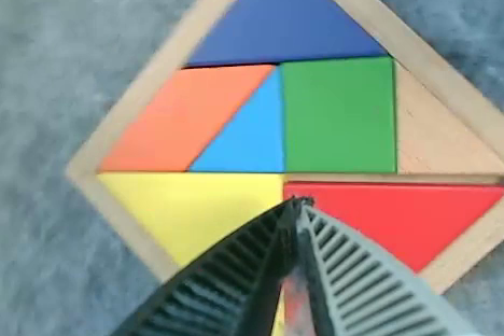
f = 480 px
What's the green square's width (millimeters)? 34 mm
